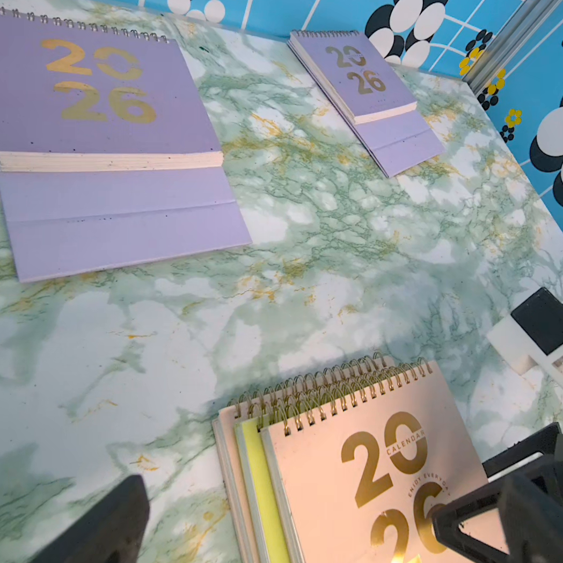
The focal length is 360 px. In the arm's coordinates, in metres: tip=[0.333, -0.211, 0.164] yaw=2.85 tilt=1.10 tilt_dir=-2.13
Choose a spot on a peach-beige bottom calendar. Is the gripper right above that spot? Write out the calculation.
Peach-beige bottom calendar: pixel (232, 427)
Spot straight below the gripper: (197, 516)
Error right in the picture ≈ 0.010 m
Error up in the picture ≈ 0.045 m
Picture right, in the arm's axes = (cos(yaw), sin(yaw)) = (cos(2.85), sin(2.85)) = (-0.958, 0.287)
Picture up, in the arm's axes = (-sin(yaw), cos(yaw)) = (-0.287, -0.958)
Move = error right * picture right + error up * picture up = 0.010 * (-0.958, 0.287) + 0.045 * (-0.287, -0.958) = (-0.022, -0.040) m
New position = tip + move = (0.333, -0.211) + (-0.022, -0.040) = (0.311, -0.251) m
Distance to move = sqrt((-0.022)^2 + (-0.040)^2) = 0.046 m
Lined up (within 0.02 m)? 0.046 >= 0.02, so no
